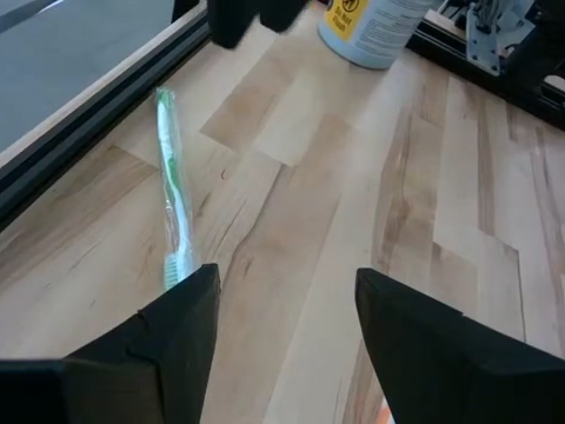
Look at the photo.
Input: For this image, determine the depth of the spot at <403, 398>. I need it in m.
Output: about 0.082m
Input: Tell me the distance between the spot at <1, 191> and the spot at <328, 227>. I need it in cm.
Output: about 22.3cm
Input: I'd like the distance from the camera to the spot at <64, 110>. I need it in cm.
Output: about 26.6cm
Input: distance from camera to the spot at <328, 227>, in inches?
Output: about 11.9in
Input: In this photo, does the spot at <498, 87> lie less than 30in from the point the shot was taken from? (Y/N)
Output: Y
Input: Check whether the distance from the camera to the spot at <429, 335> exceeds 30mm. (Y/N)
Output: Y
